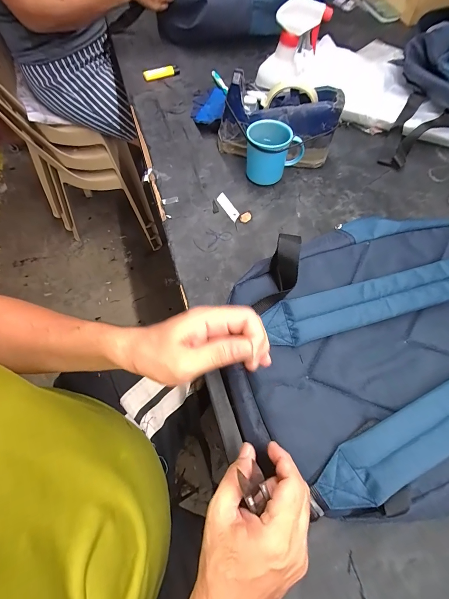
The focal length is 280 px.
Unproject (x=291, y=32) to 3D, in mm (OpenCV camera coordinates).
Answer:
(108, -430, 454)

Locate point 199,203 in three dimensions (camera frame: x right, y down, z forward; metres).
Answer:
(-0.044, -0.171, 0.504)

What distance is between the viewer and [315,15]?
43.1 centimetres

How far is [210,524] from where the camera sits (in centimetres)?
25.8

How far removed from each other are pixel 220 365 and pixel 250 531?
14.0cm

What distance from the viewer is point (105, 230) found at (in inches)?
57.32

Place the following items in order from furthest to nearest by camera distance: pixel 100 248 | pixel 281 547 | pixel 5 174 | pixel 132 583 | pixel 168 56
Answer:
pixel 5 174
pixel 100 248
pixel 168 56
pixel 132 583
pixel 281 547

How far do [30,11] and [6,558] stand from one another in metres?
0.950

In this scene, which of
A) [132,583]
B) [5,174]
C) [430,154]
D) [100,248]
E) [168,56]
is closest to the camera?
[132,583]

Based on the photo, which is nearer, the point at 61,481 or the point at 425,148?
the point at 61,481

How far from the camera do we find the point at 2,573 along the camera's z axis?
0.173 m

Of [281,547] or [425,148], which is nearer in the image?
[281,547]

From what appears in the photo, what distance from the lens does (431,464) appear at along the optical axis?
285 millimetres

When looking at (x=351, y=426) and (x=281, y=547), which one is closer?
(x=281, y=547)

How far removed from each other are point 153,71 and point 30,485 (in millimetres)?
777

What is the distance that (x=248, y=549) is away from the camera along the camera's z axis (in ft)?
0.758

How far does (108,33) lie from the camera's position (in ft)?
2.424

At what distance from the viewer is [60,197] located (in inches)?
46.33

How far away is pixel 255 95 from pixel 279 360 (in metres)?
0.458

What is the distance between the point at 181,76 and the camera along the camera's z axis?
0.656 m

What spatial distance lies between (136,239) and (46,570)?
139.1 centimetres

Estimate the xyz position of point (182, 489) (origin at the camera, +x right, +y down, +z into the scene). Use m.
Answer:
(-0.069, 0.315, 0.467)

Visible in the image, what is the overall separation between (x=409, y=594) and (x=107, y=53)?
120.1 cm
